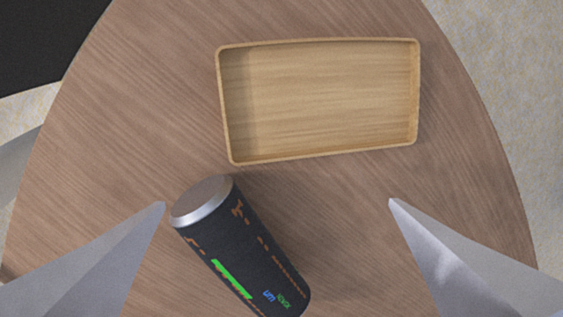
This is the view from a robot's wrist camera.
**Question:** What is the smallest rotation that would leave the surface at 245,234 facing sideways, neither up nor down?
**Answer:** About 45°

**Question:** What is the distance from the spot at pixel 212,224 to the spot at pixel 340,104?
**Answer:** About 5 inches

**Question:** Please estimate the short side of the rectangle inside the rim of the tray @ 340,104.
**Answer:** About 3 inches

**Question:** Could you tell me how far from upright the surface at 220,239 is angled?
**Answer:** About 79°

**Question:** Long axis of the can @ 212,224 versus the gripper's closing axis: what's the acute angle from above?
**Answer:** About 63°

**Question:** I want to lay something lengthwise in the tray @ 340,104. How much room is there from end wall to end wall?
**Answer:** About 6 inches

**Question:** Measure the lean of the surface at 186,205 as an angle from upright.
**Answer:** About 0°

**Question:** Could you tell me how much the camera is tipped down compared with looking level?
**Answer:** About 67°

